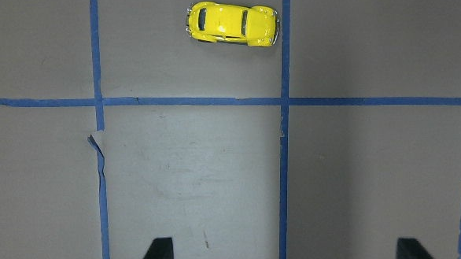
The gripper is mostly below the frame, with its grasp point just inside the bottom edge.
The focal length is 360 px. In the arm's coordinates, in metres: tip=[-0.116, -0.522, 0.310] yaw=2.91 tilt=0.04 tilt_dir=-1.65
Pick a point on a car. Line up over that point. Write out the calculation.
Car: at (212, 22)
Going straight down, the gripper lands at: (266, 142)
Offset right in the image ≈ -0.061 m
Offset up in the image ≈ 0.150 m
Image right, in the arm's axes = (cos(yaw), sin(yaw)) = (cos(2.91), sin(2.91)) = (-0.973, 0.230)
Image up, in the arm's axes = (-sin(yaw), cos(yaw)) = (-0.230, -0.973)
Move = offset right × image right + offset up × image up = -0.061 × (-0.973, 0.230) + 0.150 × (-0.230, -0.973) = (0.025, -0.160) m
Goal = tip + move = (-0.116, -0.522) + (0.025, -0.160) = (-0.091, -0.682) m
Distance to move = √(0.025² + (-0.160)²) = 0.162 m
Already lined up (within 0.02 m)? 0.162 ≥ 0.02, so no
